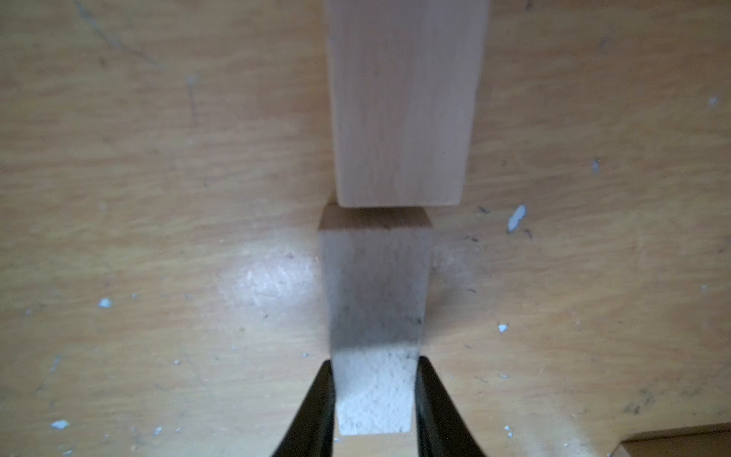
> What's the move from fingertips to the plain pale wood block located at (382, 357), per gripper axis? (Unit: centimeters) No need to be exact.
right: 0 centimeters, up: 2 centimeters, back: 1 centimeter
